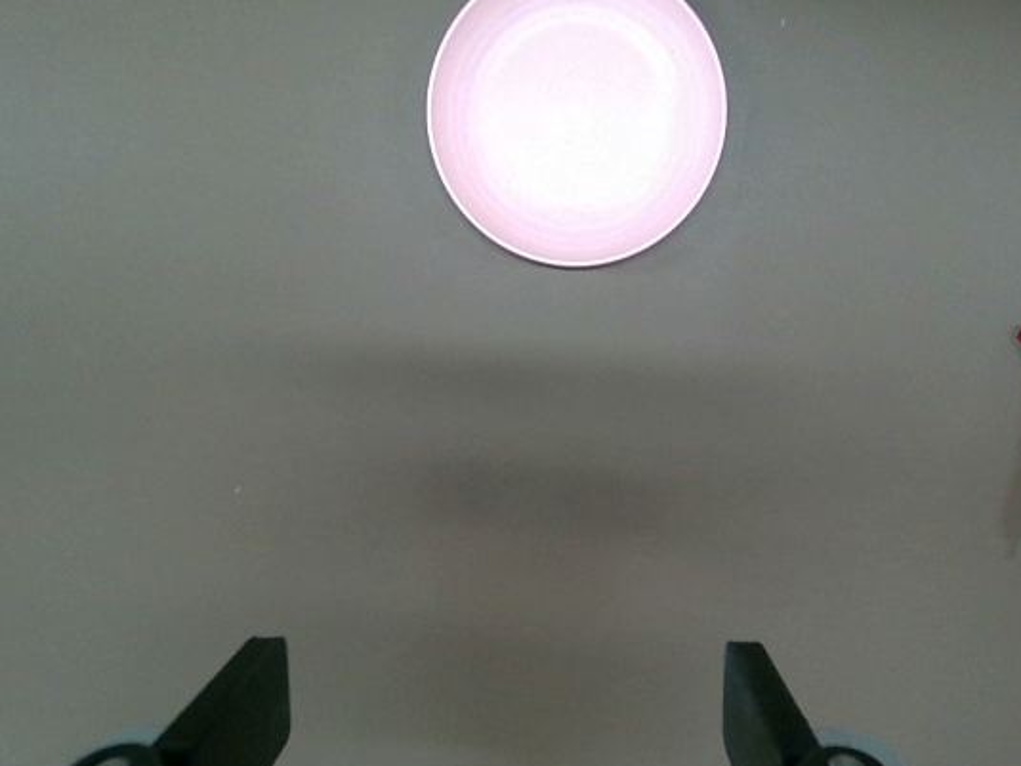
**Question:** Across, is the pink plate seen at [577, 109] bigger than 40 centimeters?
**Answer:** no

